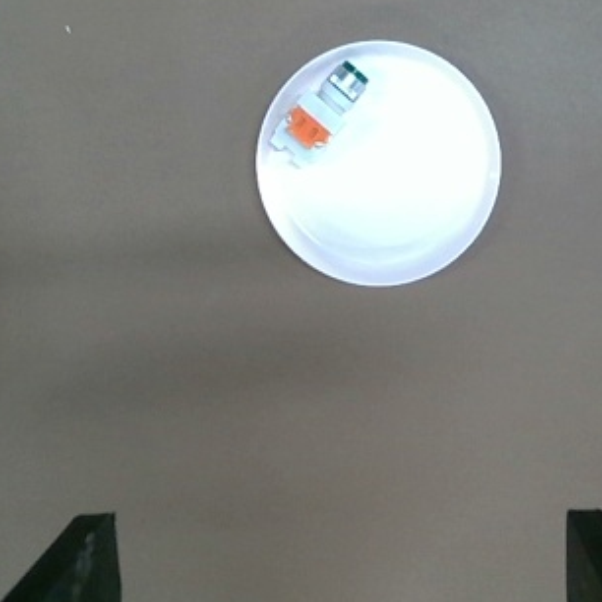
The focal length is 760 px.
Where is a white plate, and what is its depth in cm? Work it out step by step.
Location: (398, 195)
Edge pixels: (256, 163), (500, 163)
Size in the image = 500 - 256 = 244 px
Real size: about 18.6 cm
Distance from the camera = focal length * real size / size in the image = 760 * 18.6 / 244 = 57.9 cm
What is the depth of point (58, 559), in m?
0.128
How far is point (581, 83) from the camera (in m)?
0.586
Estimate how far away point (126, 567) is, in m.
0.637
